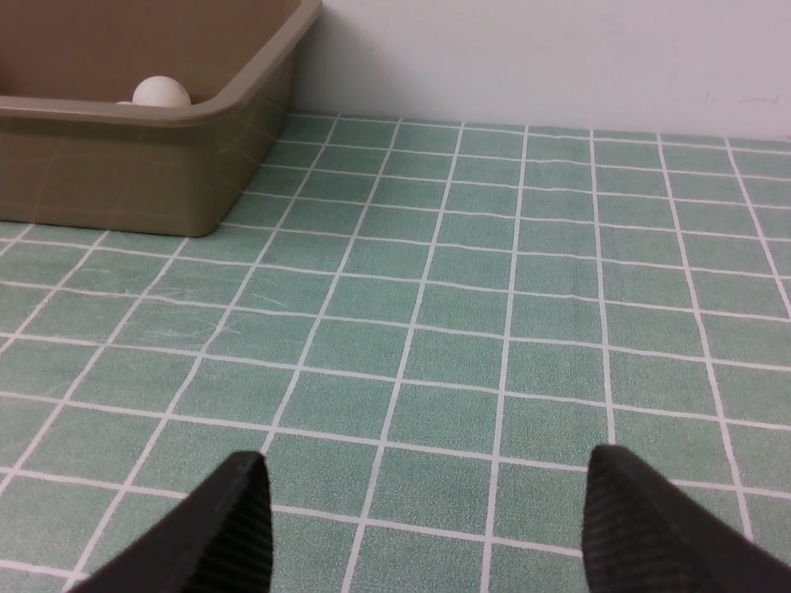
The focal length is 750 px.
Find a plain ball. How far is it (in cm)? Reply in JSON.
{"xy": [160, 91], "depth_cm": 52.9}
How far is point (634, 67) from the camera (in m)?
0.540
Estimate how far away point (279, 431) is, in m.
0.322
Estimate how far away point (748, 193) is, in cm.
49.6
